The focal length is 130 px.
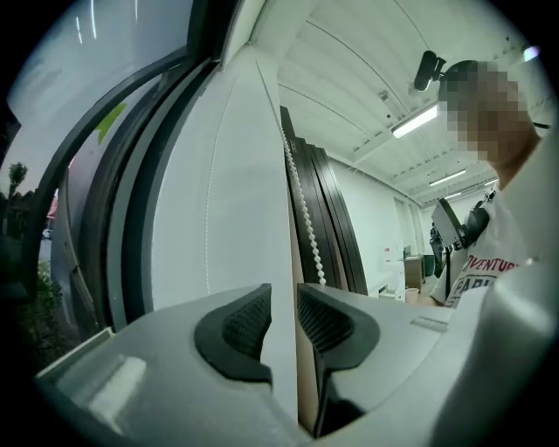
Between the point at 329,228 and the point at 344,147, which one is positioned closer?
the point at 329,228

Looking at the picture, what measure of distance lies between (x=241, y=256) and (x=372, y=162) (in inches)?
138.05

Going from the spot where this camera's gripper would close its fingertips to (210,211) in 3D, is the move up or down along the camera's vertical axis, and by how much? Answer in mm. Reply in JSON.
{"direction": "up", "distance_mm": 72}

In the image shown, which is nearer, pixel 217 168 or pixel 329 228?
pixel 217 168

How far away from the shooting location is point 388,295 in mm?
1289

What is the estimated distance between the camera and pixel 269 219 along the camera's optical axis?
251mm

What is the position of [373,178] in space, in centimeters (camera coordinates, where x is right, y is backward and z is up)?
(236.6, -290.4, 113.0)

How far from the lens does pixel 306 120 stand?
1.58 meters

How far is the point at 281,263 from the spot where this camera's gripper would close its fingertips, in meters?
0.13

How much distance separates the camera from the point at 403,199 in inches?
148.49

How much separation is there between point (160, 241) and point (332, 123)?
7.520 feet

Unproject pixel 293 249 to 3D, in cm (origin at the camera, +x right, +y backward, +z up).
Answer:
(3.1, -32.3, -6.7)

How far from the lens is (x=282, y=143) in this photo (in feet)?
1.03

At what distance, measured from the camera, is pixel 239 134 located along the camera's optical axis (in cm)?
26.8

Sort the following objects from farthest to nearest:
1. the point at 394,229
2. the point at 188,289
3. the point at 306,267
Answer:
the point at 394,229 > the point at 306,267 > the point at 188,289

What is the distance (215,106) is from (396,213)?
15.190 ft

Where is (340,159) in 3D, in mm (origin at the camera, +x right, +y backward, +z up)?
(1084, -2180, 1164)

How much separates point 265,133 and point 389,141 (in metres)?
2.52

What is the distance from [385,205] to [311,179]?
3463 millimetres

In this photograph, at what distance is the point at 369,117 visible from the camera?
140.8 cm

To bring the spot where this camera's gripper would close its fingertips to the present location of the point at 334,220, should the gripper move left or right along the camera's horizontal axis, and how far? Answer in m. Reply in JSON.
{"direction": "right", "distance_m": 0.225}

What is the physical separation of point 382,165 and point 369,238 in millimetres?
1924

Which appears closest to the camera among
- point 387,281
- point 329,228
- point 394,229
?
point 329,228

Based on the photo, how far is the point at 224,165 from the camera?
0.778 ft

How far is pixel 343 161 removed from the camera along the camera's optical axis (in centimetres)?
224.8

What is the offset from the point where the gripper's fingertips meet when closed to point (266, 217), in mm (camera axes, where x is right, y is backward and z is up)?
(-36, -140, 62)

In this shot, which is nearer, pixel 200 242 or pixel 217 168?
pixel 200 242
